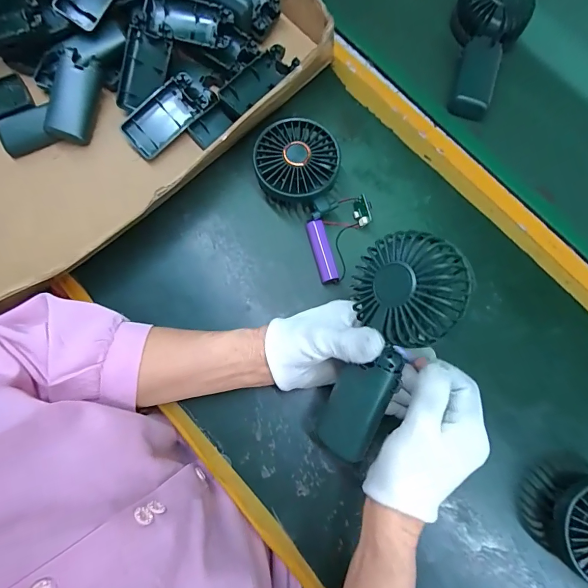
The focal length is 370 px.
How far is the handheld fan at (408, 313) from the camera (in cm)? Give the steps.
Edge pixels: (450, 244), (315, 438)
Real size ~ 18.1 cm
Size in the image = sqrt((450 - 315)**2 + (438 - 244)**2) = 236 px
Distance = focal length * real size / size in the image = 370 * 18.1 / 236 = 28.4 cm
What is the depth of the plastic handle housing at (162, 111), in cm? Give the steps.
Edge pixels: (131, 146), (201, 83)
Real size ~ 10.3 cm
Size in the image = sqrt((201 - 131)**2 + (146 - 83)**2) = 94 px
Distance = focal length * real size / size in the image = 370 * 10.3 / 94 = 40.5 cm
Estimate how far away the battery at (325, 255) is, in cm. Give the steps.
Edge pixels: (312, 218), (332, 283)
Real size ~ 7.1 cm
Size in the image = sqrt((332 - 312)**2 + (283 - 218)**2) = 68 px
Distance = focal length * real size / size in the image = 370 * 7.1 / 68 = 38.6 cm
